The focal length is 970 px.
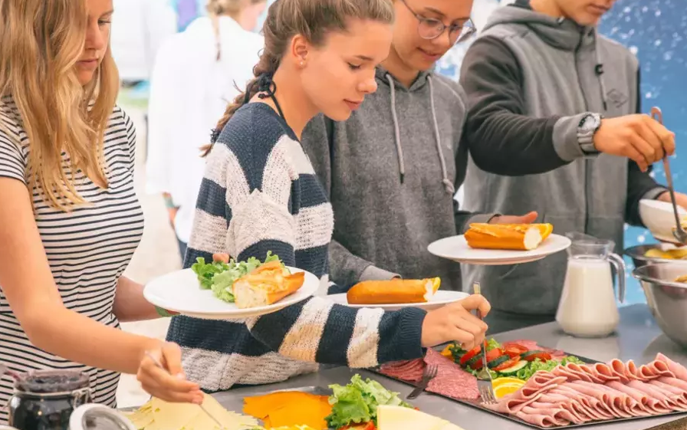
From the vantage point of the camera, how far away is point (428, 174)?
2558 mm

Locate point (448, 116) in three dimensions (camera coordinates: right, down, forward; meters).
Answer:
(0.29, -0.27, 2.68)

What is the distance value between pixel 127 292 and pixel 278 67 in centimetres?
58

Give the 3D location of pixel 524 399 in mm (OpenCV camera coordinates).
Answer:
(359, 366, 1928)

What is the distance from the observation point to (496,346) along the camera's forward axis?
2252 millimetres

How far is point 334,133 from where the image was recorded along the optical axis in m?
2.39

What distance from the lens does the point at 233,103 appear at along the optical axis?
2115 mm

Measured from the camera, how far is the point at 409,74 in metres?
2.58

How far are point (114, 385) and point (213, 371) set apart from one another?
0.20 metres

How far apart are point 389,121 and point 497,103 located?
0.41 m

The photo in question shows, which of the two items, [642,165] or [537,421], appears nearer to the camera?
[537,421]

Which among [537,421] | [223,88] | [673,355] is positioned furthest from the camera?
[223,88]

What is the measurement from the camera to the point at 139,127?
256 inches

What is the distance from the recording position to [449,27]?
8.01 feet

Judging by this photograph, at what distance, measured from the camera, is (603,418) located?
6.20 feet

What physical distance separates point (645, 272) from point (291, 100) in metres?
1.09

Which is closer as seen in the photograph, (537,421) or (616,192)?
(537,421)

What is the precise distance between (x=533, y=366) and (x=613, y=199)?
3.32ft

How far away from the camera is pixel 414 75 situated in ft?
8.50

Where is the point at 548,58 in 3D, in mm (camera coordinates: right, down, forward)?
(627, -479, 2968)

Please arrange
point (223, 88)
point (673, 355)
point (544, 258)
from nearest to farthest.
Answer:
point (673, 355) → point (544, 258) → point (223, 88)

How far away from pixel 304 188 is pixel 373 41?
0.34 metres

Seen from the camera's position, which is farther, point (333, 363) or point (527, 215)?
point (527, 215)
